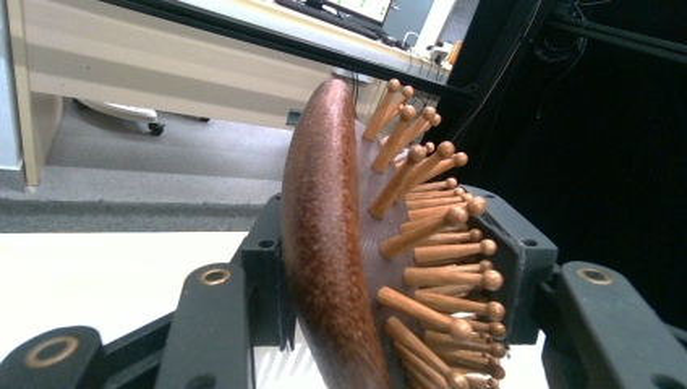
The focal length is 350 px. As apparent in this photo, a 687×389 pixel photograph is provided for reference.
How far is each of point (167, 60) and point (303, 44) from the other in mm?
474

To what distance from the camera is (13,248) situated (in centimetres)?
26.6

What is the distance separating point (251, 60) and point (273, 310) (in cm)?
123.9

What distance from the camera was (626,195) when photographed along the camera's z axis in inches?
42.15

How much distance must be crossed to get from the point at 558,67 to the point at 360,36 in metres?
0.72

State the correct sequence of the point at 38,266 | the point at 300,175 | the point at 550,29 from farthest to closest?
1. the point at 550,29
2. the point at 38,266
3. the point at 300,175

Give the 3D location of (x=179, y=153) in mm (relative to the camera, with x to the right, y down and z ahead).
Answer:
(-741, -186, 1573)

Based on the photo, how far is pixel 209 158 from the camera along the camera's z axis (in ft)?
5.34

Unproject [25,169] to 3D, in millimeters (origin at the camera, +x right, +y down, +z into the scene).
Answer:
(-988, -78, 1079)

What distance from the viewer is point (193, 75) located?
3.752ft

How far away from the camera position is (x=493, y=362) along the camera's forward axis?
0.267ft

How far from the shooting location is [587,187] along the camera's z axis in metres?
1.17

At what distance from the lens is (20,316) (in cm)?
21.8

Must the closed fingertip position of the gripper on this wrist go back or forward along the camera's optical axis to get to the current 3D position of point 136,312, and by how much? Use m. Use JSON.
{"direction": "forward", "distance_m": 0.134}

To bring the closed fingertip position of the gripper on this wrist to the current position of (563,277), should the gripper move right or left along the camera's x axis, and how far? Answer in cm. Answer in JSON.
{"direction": "right", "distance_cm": 3.5}

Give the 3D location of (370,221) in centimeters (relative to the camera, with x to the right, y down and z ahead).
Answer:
(0.7, 0.7, 9.2)

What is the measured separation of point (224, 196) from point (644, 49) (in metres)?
1.46

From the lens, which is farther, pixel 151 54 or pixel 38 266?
pixel 151 54

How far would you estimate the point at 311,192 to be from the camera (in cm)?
7.0

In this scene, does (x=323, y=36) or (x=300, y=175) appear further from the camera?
(x=323, y=36)

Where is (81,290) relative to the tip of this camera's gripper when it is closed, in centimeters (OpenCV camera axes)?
(-19.9, 6.2, 13.7)

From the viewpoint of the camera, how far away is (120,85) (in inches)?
42.47

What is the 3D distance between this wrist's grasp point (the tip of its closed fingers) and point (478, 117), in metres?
1.29

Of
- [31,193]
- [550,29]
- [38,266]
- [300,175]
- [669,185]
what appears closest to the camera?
[300,175]

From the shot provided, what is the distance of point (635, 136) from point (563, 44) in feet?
1.27

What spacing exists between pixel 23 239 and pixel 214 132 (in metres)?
1.68

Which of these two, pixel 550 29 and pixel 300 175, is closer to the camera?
pixel 300 175
